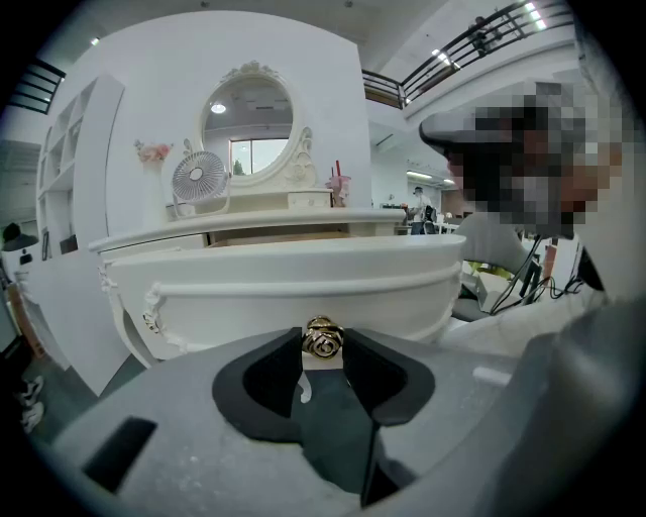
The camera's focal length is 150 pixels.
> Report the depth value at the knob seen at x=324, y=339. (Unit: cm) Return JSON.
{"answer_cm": 10}
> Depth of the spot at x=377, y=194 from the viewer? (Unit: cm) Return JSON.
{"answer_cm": 374}
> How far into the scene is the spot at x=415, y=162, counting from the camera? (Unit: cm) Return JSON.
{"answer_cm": 392}
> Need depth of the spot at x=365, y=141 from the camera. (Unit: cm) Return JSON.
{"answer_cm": 72}
